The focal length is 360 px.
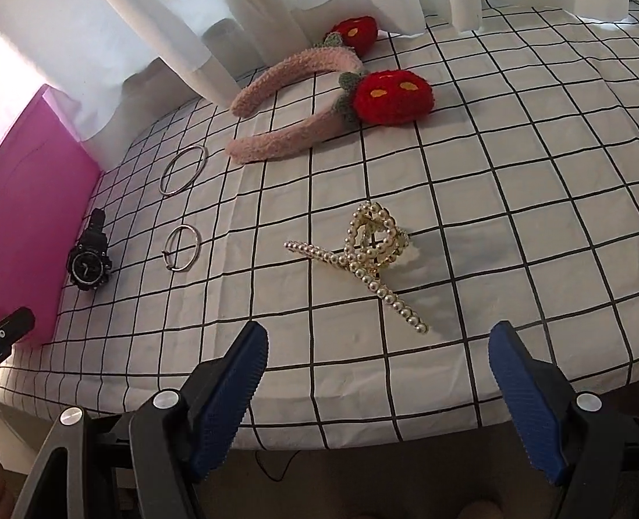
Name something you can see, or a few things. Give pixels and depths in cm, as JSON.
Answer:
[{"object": "tablecloth", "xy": [551, 173], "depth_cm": 20.3}, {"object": "headband", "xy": [297, 137], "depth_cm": 29.3}, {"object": "pearl clip", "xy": [371, 257], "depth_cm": 21.0}]

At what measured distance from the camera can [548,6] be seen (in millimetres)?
283

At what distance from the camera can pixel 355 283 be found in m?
0.226

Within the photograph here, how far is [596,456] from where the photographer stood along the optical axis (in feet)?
0.153

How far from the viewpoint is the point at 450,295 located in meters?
0.199

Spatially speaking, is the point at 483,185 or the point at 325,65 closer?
the point at 483,185

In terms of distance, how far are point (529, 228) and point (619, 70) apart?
0.218 metres

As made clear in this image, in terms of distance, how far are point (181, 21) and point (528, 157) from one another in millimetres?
377

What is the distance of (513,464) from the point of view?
24.00 inches

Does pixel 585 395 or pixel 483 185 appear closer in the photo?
pixel 585 395

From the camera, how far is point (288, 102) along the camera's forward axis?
35.9cm

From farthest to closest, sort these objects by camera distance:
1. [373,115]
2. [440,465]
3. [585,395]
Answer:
1. [440,465]
2. [373,115]
3. [585,395]

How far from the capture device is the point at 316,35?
35.5 centimetres

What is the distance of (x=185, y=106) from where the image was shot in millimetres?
481

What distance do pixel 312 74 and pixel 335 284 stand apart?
0.869 ft

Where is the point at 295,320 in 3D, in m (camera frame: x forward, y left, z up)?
(0.231, 0.016, -0.039)

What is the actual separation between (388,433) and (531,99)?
276 millimetres

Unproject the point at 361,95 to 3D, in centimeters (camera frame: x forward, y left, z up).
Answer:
(26.8, -3.1, 13.3)
